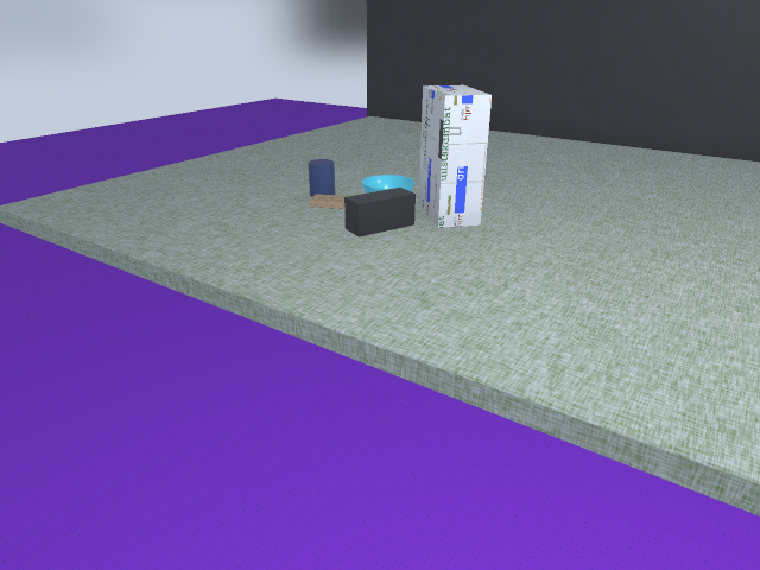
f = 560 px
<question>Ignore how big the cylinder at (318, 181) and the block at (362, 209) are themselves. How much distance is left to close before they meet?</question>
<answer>14.9 cm.</answer>
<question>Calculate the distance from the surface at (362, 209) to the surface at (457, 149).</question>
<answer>16.0 cm.</answer>
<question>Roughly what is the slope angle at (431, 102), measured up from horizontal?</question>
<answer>90 deg.</answer>
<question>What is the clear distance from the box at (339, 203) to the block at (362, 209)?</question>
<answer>8.3 cm.</answer>
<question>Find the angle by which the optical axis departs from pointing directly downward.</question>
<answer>64 deg.</answer>
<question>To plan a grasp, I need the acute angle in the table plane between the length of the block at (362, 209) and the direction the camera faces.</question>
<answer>57 deg.</answer>
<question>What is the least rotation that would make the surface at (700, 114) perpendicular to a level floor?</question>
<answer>0 deg.</answer>
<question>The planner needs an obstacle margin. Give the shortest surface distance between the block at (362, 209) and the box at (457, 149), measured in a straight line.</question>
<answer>3.1 cm.</answer>
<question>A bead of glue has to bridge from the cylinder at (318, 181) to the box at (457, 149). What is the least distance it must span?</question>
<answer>15.3 cm.</answer>
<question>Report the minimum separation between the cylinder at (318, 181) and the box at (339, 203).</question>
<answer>0.9 cm.</answer>
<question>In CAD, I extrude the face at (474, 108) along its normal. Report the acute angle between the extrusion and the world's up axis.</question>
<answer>90 deg.</answer>
